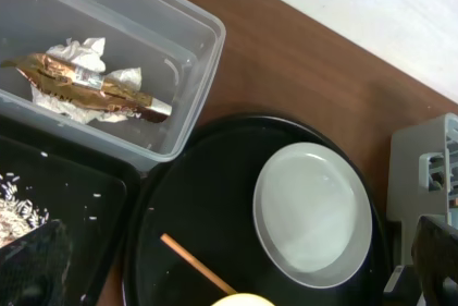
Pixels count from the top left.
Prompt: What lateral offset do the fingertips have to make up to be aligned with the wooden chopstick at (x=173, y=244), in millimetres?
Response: left: 83

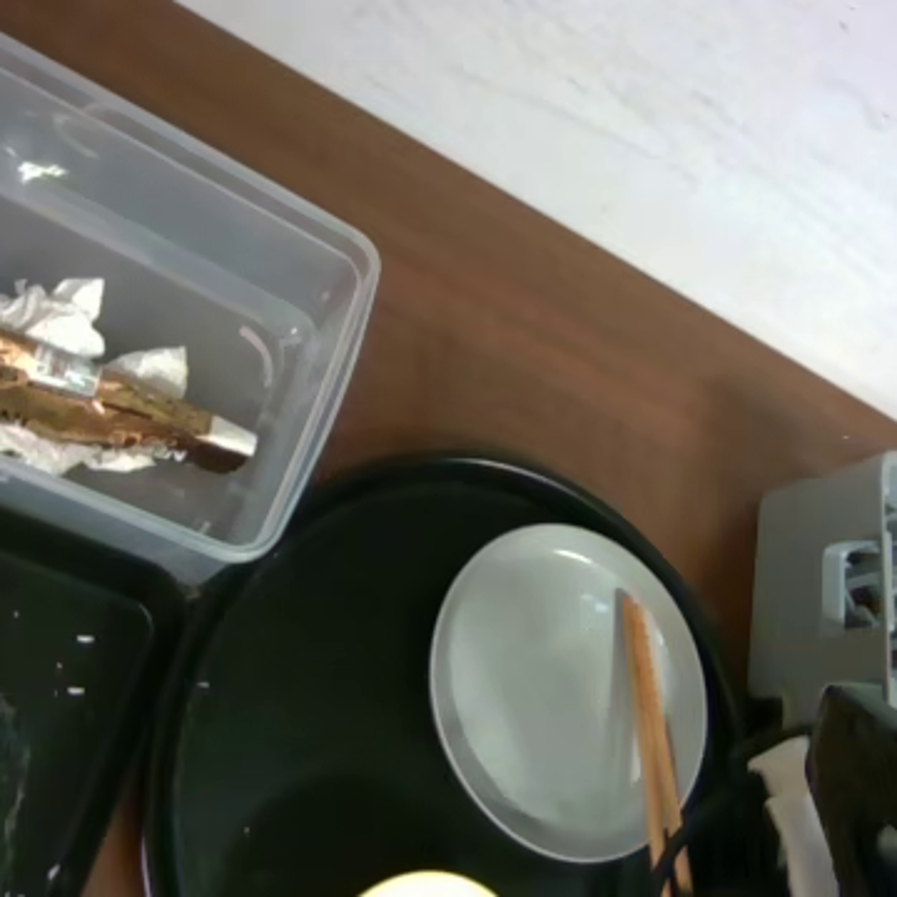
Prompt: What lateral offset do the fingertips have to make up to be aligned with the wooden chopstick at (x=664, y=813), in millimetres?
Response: right: 133

